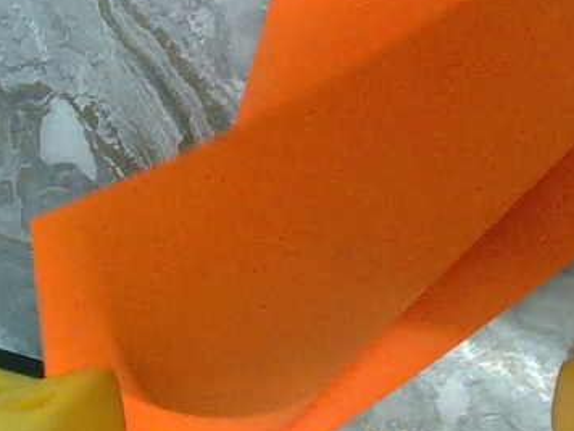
Query: Which is nearer to us in this shot, the spot at pixel column 16, row 183 or the spot at pixel column 366, row 136?
Result: Going with the spot at pixel column 366, row 136.
